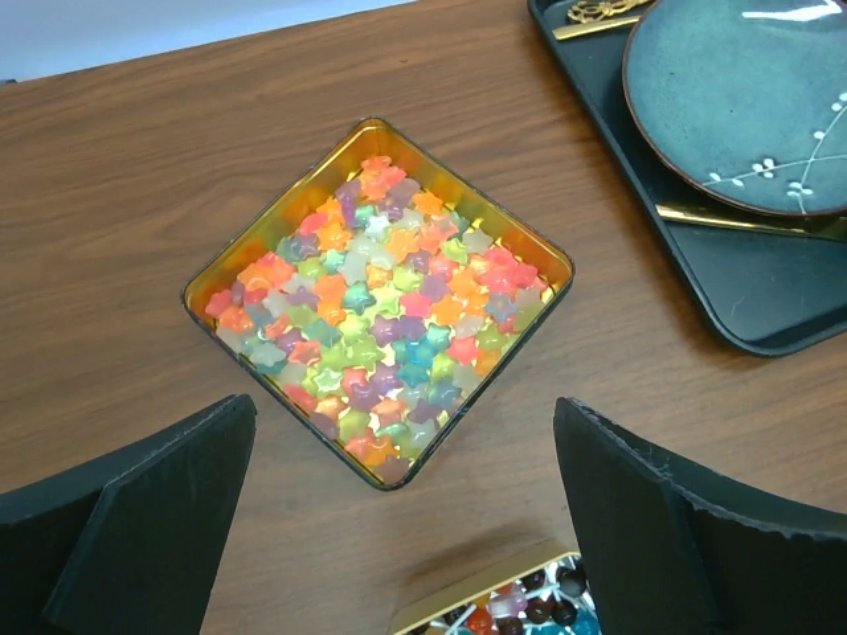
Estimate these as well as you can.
The square gold tin at (278, 212) sideways from the fingers: how far in m? Just the number. Use signs: + is right.
-0.087
what's the forward distance to the square gold tin at (278, 212) from the fingertips along the tool axis
Use m. Just the number.
0.188
